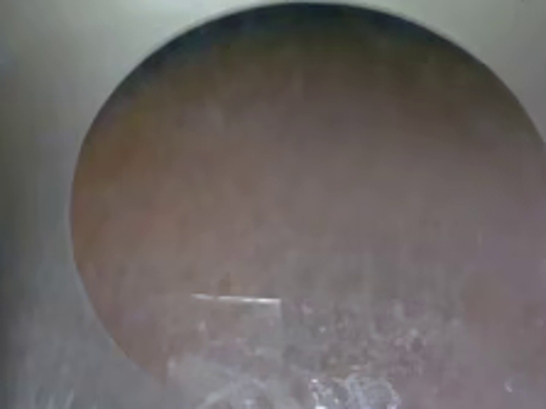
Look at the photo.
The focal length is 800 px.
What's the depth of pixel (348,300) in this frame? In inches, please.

3.3 inches.

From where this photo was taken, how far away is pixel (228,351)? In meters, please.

0.086 meters.

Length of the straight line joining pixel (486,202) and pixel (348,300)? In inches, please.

0.7 inches.

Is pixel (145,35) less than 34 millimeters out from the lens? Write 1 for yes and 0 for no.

0

